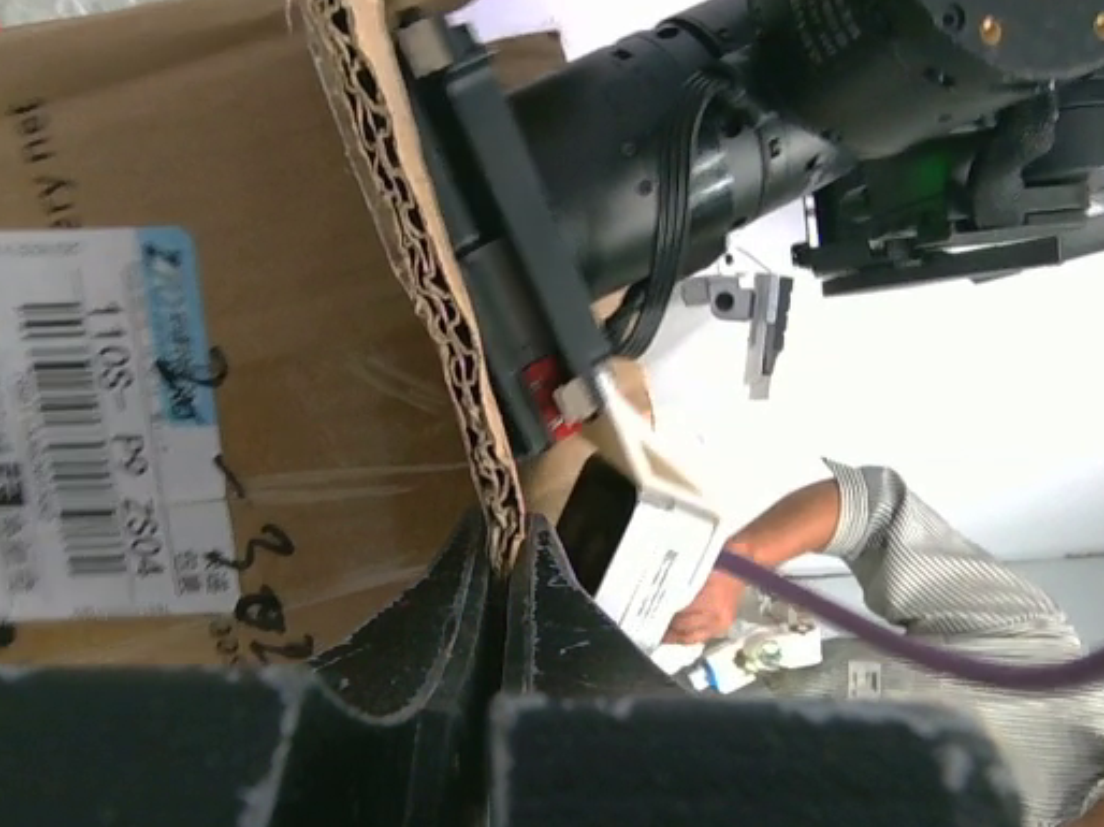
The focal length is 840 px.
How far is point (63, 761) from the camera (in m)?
0.03
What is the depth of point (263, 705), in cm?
3.4
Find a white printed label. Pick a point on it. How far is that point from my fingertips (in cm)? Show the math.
Where the fingertips would meet: at (511, 528), depth ≈ 14.9 cm
White printed label: at (44, 486), depth ≈ 16.8 cm
Ahead = object depth − fingertip depth = 16.8 − 14.9 = 1.9 cm
Right of the fingertips ≈ -9.5 cm
Down from the fingertips ≈ -0.6 cm
Straight-line distance = √(ahead² + right² + down²) = √(1.9² + (-9.5)² + (-0.6)²) = 9.7 cm
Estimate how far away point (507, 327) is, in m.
0.18
